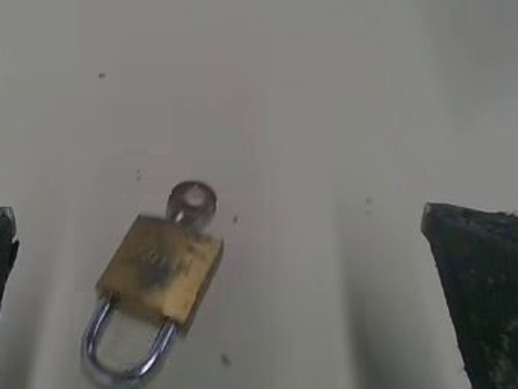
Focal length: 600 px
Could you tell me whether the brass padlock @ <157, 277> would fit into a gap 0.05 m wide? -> Yep
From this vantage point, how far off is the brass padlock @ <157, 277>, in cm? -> 14.2 cm
